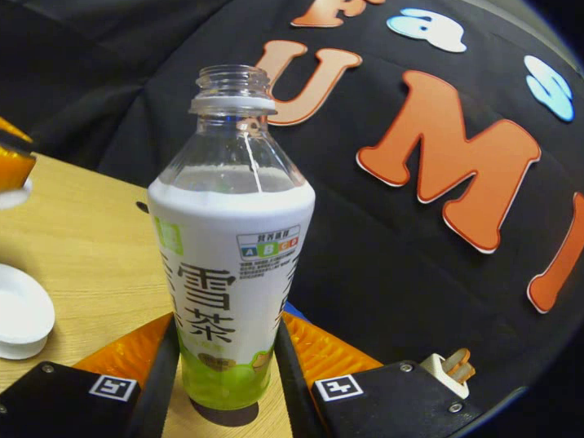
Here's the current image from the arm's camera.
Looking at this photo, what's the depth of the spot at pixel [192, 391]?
12.2 cm
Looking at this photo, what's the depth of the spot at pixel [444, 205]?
44.2 cm
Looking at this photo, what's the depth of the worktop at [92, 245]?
29.7 cm
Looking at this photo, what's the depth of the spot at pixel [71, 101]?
53.9 cm
